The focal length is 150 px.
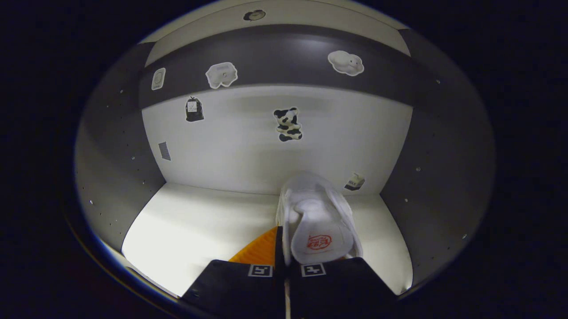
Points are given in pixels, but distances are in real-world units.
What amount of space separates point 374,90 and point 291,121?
128mm

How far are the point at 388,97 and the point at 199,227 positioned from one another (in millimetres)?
362

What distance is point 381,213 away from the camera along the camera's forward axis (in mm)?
200

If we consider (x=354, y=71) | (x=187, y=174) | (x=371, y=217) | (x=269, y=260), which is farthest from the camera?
(x=187, y=174)

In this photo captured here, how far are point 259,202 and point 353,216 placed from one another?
6.51 inches

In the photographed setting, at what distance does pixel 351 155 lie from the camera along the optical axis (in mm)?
194

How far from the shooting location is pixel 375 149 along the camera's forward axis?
18.6 cm

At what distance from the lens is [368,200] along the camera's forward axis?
234 mm

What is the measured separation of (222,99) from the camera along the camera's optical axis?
15.2 cm

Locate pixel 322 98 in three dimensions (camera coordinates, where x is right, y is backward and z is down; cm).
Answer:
(4.6, -15.1, -9.0)

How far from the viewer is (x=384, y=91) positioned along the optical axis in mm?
133

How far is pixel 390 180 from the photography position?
21.3 cm

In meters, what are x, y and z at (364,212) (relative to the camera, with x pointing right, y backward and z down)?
(0.142, -0.208, 0.100)

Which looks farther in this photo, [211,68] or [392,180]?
[392,180]

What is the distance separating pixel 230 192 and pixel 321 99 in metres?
0.232

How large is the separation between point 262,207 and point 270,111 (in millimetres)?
169

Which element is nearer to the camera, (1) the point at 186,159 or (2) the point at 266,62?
(2) the point at 266,62

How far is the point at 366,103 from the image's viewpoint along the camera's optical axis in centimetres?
14.8

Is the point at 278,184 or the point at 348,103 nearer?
the point at 348,103

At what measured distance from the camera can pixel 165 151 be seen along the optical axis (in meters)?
0.198

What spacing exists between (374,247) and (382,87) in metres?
0.261

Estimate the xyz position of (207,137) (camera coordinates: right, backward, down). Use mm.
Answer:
(-114, -184, -43)

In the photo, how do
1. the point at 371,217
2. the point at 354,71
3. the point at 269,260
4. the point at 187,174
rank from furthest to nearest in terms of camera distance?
the point at 187,174 > the point at 371,217 > the point at 354,71 > the point at 269,260
